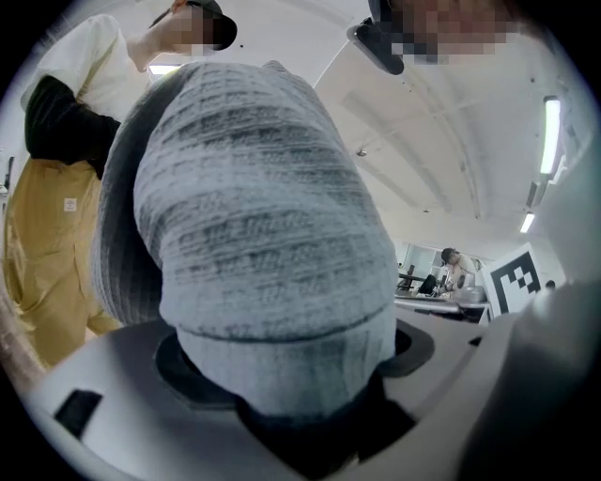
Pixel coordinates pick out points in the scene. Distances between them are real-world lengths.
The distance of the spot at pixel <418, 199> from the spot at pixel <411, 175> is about 167 cm.
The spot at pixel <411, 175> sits 325 cm from the camera.
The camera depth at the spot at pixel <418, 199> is 432 cm.
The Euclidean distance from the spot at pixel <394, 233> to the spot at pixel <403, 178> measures 336 cm.
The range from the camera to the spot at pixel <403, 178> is 358 cm.
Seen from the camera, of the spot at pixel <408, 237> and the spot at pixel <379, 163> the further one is the spot at pixel <408, 237>.
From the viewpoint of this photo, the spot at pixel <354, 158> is 357 cm away.
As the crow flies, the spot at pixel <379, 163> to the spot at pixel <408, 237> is 420 cm.
